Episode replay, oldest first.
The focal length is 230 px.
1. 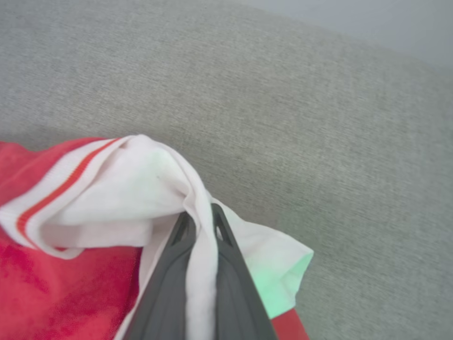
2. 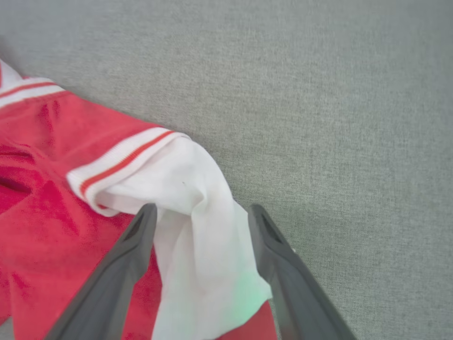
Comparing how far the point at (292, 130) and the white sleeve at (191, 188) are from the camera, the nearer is the white sleeve at (191, 188).
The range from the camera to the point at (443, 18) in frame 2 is 9.1 inches.
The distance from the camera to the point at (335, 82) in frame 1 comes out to 7.6 inches.
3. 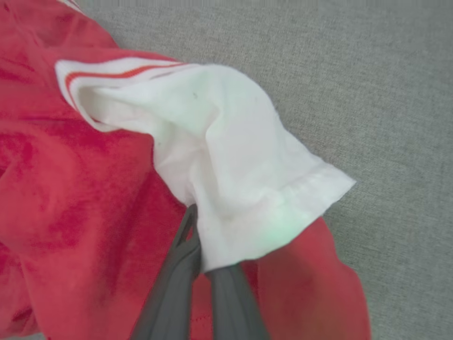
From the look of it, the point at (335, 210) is 5.6 inches from the camera.
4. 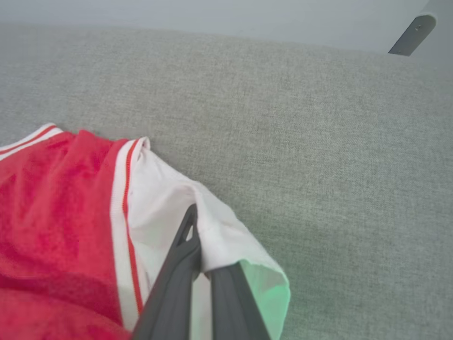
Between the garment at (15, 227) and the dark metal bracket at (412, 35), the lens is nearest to the garment.
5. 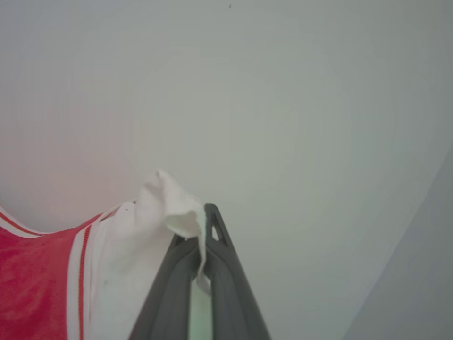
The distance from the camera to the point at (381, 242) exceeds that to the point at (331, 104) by 1.7 inches.
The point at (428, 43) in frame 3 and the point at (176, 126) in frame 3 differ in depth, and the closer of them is the point at (176, 126) in frame 3.
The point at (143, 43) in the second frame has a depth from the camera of 7.6 inches.
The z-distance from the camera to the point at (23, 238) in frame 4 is 5.1 inches.
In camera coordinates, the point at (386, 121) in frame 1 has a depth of 7.4 inches.
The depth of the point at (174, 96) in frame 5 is 7.8 inches.
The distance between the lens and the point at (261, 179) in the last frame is 8.7 inches.
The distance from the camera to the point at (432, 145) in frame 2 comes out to 7.5 inches.
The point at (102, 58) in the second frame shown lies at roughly 7.3 inches from the camera.
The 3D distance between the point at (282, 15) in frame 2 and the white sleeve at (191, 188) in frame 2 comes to 7.5 inches.
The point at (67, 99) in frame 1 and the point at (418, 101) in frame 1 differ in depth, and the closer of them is the point at (67, 99) in frame 1.
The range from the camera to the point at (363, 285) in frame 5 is 10.8 inches.
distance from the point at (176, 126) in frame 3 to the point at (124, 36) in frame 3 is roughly 4.3 inches
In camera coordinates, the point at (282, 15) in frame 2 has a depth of 8.4 inches.
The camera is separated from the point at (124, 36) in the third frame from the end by 6.2 inches.
